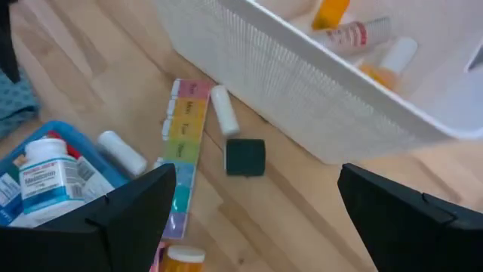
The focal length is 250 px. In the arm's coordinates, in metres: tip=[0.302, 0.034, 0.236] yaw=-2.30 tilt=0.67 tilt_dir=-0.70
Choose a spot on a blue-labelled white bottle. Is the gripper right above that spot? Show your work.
Blue-labelled white bottle: pixel (50, 181)
Where the gripper would land: (252, 202)
Error right in the picture ≈ -0.224 m
Error up in the picture ≈ 0.017 m
Picture right, in the arm's axes = (cos(yaw), sin(yaw)) = (cos(-2.30), sin(-2.30)) = (-0.666, -0.746)
Picture up, in the arm's axes = (-sin(yaw), cos(yaw)) = (0.746, -0.666)
Move = error right × picture right + error up × picture up = -0.224 × (-0.666, -0.746) + 0.017 × (0.746, -0.666) = (0.162, 0.156) m
New position = tip + move = (0.302, 0.034) + (0.162, 0.156) = (0.464, 0.190) m
Length of the move = √(0.162² + 0.156²) = 0.225 m
Lined up (within 0.02 m)? 0.225 ≥ 0.02, so no
